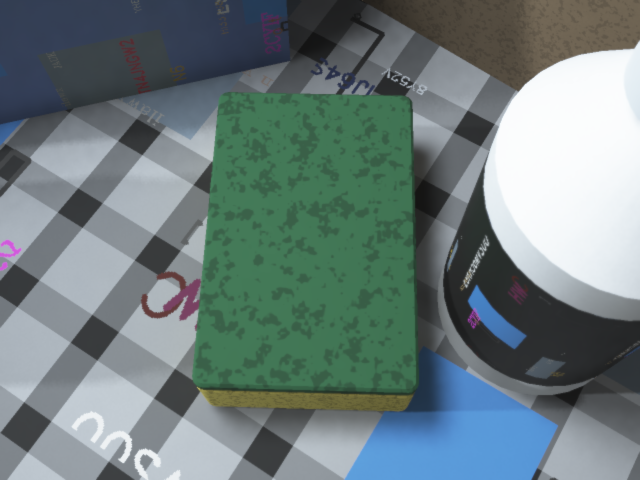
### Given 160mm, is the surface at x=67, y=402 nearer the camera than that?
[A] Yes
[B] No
[B] No

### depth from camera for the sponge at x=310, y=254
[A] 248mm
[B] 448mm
[A] 248mm

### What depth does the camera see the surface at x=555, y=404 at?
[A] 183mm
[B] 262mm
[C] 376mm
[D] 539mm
[B] 262mm

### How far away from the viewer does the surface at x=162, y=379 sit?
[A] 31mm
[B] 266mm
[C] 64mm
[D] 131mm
[B] 266mm

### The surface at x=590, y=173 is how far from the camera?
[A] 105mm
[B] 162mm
[B] 162mm

